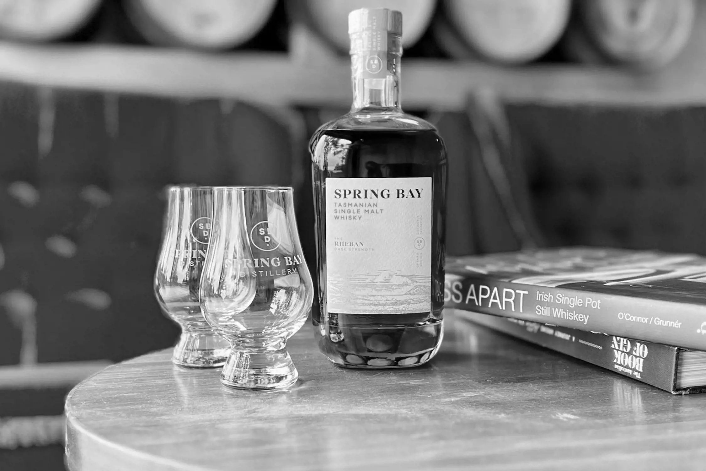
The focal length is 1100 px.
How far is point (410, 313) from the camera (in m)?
0.697
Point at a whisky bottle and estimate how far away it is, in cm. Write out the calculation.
Location: (377, 214)
Opposite edges: (375, 8), (380, 367)
Size in pixels = √((380 − 375)² + (367 − 8)²) = 359 px
True size ≈ 22.7 cm
Depth = focal length × true size / size in pixels = 1100 × 22.7 / 359 = 69.6 cm
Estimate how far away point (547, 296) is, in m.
0.700
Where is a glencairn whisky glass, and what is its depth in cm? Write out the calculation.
Location: (255, 284)
Opposite edges: (251, 186), (260, 388)
Size in pixels = √((260 − 251)² + (388 − 186)²) = 202 px
True size ≈ 12.0 cm
Depth = focal length × true size / size in pixels = 1100 × 12.0 / 202 = 65.3 cm
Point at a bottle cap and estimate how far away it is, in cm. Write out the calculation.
Location: (375, 21)
Opposite edges: (348, 20), (401, 22)
Size in pixels = √((401 − 348)² + (22 − 20)²) = 53 px
True size ≈ 3.3 cm
Depth = focal length × true size / size in pixels = 1100 × 3.3 / 53 = 68.5 cm
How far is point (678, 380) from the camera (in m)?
0.645
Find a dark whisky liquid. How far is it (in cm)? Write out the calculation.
Location: (380, 328)
Opposite edges: (378, 131), (380, 366)
Size in pixels = √((380 − 378)² + (366 − 131)²) = 235 px
True size ≈ 15.1 cm
Depth = focal length × true size / size in pixels = 1100 × 15.1 / 235 = 70.7 cm
